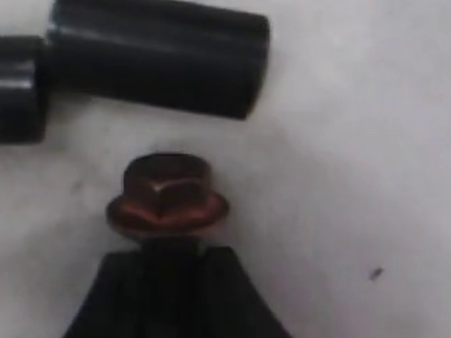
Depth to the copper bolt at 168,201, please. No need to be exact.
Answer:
Roughly 10cm.
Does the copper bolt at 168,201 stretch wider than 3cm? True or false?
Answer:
False.
